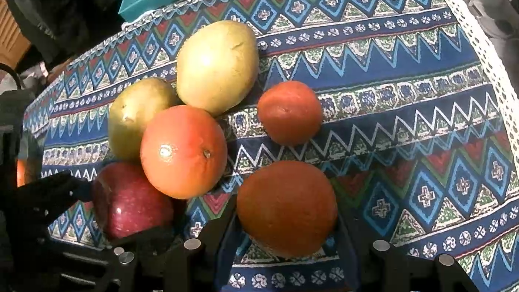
Q: Assuming they are the same real size, which would fill more of this camera's frame, the red apple or the large orange near x=287, y=205?
A: The large orange.
Q: If I tell someone to run a cable straight from the camera to one object, which needs less cable, the red apple or the large orange near x=287, y=205?
A: The large orange.
Q: To crop away whatever lies beyond the small orange near x=288, y=110, on the side opposite the red apple, which edge of the image would you trim, right or left?
A: Right.
Q: From the viewpoint of someone looking back toward the camera, is the small orange near x=288, y=110 right of the red apple?
A: No.
Q: If the screen darkens row by row starting at the top, which of the small orange near x=288, y=110 or the large orange near x=287, y=205 goes dark first?
A: The small orange.
